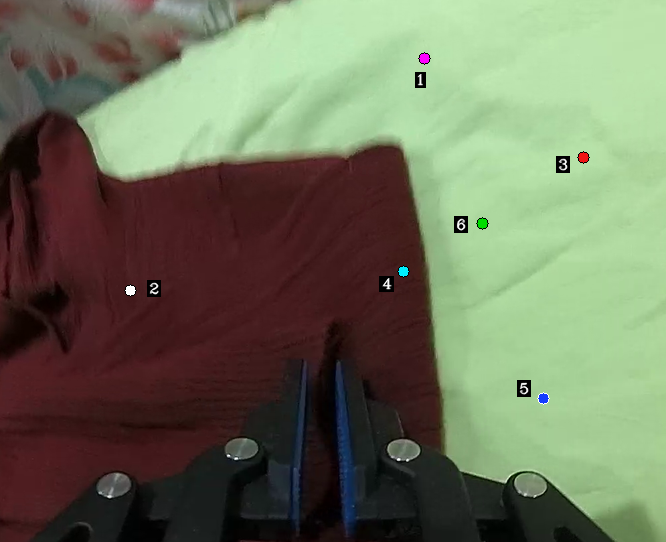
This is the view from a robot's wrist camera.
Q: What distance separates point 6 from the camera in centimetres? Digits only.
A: 15.1
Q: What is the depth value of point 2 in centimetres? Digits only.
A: 21.8
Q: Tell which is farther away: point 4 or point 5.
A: point 4
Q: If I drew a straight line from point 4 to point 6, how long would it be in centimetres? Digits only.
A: 3.7
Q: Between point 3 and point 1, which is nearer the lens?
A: point 3
